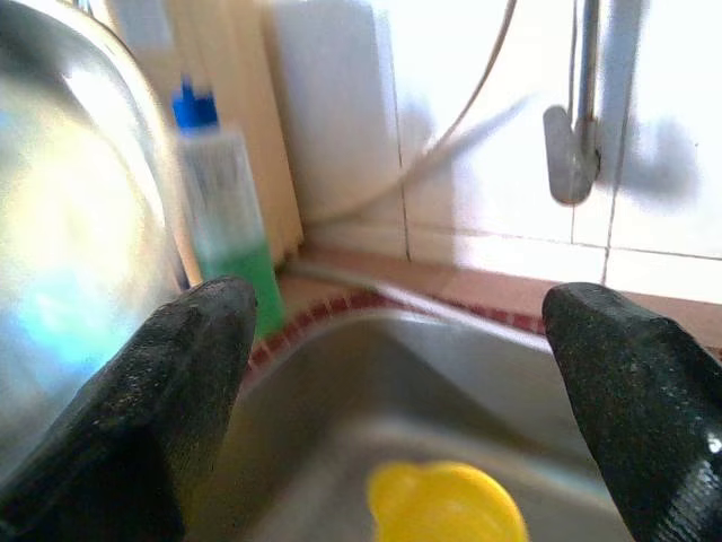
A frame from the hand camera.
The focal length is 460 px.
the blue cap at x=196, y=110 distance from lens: 320 millimetres
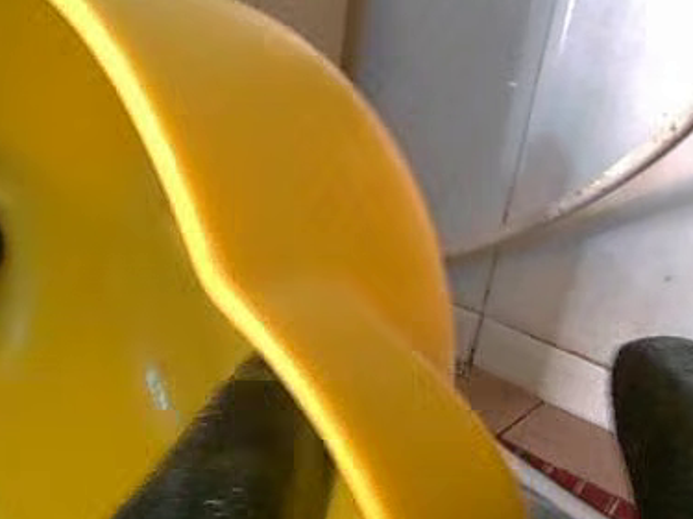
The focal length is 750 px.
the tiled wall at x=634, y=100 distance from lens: 392 millimetres
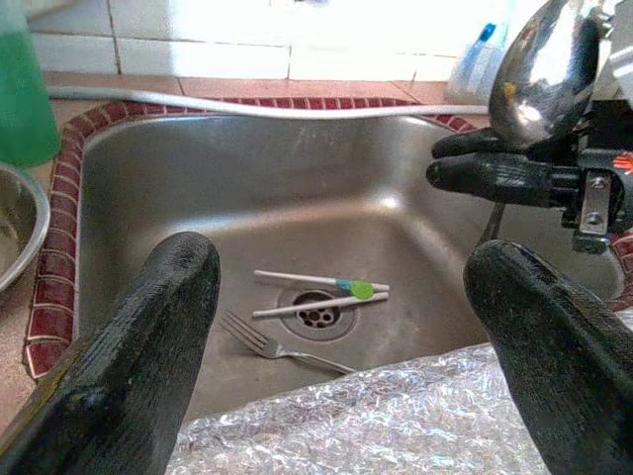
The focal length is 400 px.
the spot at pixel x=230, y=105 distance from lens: 402 millimetres
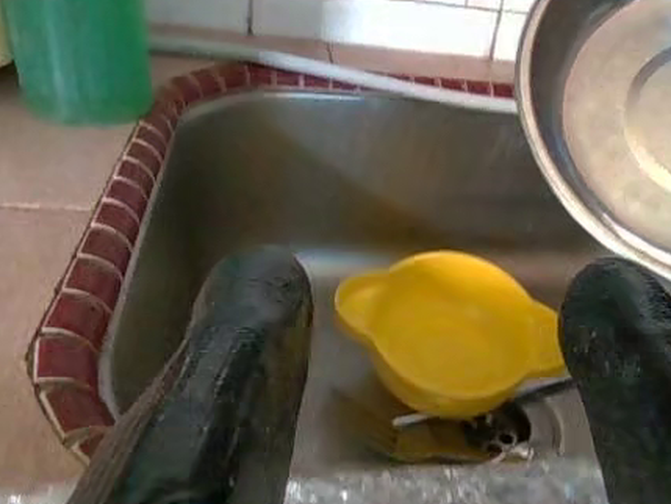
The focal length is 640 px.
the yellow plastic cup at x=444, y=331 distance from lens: 395 millimetres
